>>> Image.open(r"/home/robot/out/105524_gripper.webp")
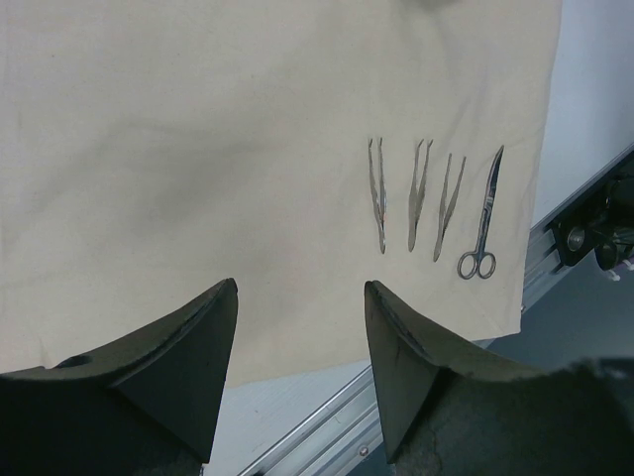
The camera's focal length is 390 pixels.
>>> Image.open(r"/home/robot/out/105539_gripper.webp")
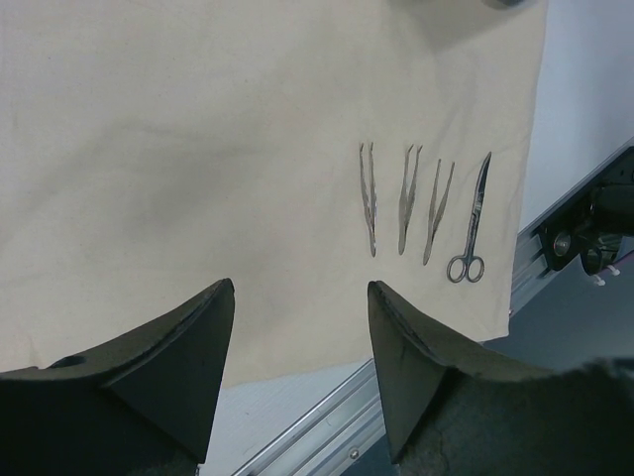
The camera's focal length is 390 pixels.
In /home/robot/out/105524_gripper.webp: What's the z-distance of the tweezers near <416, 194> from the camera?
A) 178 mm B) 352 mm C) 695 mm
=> B
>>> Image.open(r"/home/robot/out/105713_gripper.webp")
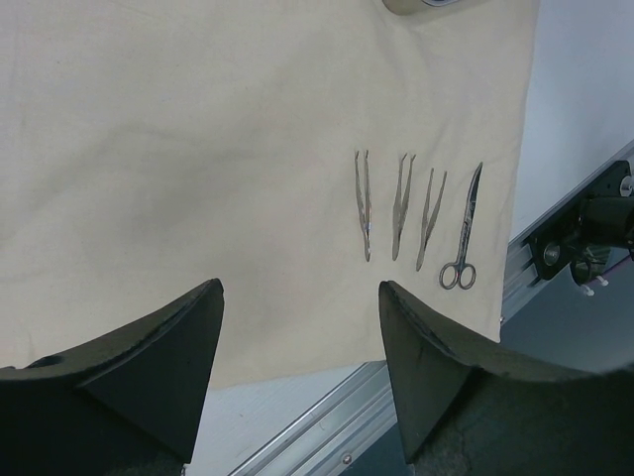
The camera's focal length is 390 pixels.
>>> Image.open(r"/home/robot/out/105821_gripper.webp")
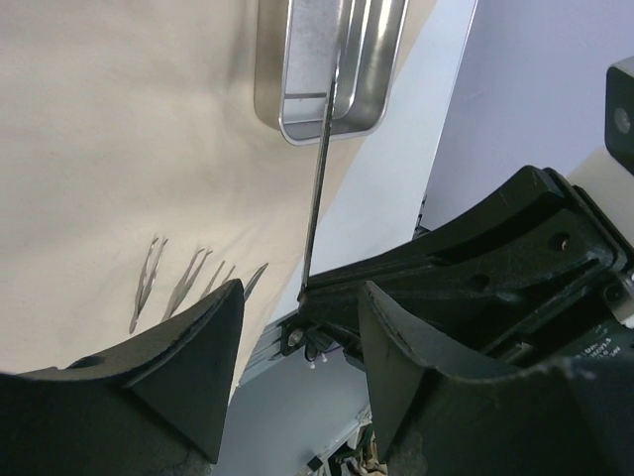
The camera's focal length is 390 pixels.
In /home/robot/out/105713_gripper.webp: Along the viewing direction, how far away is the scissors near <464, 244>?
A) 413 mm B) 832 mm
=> A
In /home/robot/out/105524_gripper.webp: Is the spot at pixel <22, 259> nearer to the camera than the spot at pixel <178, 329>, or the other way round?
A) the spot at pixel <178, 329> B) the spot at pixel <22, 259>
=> A
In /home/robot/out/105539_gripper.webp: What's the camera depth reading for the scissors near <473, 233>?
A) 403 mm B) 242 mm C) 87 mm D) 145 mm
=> A
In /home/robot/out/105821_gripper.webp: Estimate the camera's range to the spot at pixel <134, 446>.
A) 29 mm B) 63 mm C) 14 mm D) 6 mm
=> B
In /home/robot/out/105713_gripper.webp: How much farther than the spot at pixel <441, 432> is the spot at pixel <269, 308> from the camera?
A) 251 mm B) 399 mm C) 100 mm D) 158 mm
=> A
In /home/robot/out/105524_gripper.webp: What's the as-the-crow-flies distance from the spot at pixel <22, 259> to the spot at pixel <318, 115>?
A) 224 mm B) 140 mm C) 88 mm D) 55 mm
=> A
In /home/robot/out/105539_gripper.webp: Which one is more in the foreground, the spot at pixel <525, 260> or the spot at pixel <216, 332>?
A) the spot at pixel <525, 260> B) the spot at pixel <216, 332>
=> B
